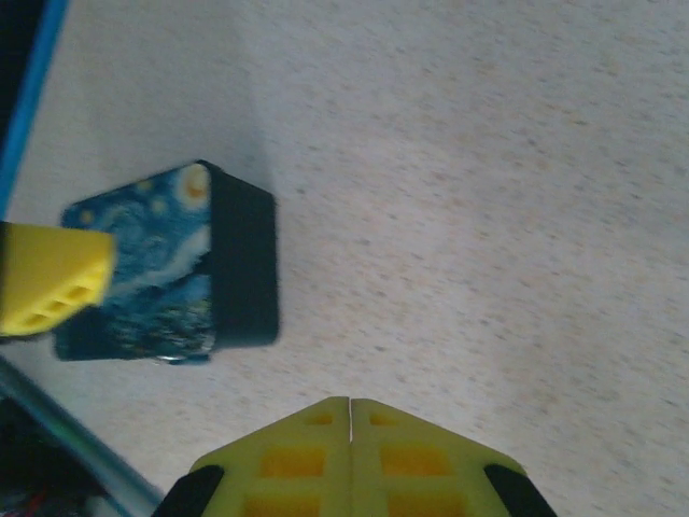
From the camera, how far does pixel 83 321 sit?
32.2cm

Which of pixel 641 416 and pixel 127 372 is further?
pixel 127 372

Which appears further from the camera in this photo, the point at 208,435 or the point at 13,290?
the point at 208,435

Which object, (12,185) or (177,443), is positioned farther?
(12,185)

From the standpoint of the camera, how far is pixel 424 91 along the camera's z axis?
0.294 metres

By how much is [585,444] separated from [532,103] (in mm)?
199

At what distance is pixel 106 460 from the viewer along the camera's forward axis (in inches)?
15.75

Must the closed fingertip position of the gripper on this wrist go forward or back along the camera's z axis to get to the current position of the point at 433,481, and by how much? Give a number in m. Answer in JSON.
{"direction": "back", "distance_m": 0.034}

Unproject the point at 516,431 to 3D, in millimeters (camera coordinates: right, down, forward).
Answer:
(97, 96, 240)

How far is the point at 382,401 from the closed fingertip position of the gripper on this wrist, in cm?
19.6

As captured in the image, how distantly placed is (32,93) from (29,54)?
73 millimetres

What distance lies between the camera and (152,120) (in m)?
0.434

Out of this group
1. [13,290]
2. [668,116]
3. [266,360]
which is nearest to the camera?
[13,290]

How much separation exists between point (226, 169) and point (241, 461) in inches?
13.41

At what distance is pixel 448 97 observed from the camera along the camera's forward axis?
0.286 meters

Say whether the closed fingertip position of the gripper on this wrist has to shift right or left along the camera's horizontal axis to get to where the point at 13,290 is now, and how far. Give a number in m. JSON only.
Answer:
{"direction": "left", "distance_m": 0.159}

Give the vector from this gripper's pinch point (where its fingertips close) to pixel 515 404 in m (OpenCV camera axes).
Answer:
(0.096, 0.047, 0.149)

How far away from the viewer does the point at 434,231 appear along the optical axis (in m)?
0.278

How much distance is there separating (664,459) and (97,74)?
62.7 centimetres

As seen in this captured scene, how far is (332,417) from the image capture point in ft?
0.267

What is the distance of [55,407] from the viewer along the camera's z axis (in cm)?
44.8

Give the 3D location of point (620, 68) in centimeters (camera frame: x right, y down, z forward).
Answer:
(15.7, -11.2, 23.9)

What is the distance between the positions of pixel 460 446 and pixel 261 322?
0.244 meters

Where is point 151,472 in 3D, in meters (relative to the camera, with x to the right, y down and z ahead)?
(-0.172, 0.185, 0.369)

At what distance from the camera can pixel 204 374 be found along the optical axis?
355 millimetres

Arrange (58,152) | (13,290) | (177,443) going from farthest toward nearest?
(58,152) → (177,443) → (13,290)

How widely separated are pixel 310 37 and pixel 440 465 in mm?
360
